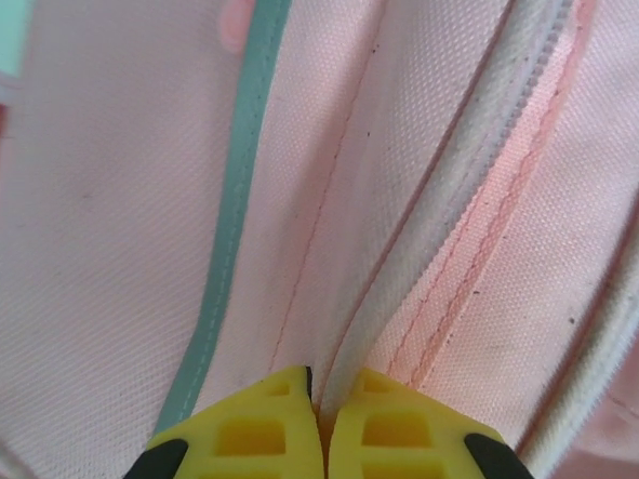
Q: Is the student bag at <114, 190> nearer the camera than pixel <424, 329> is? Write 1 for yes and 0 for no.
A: 0
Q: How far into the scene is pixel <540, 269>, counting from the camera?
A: 96 mm
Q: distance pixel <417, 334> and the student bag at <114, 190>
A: 89 mm
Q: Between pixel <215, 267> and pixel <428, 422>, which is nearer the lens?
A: pixel <428, 422>
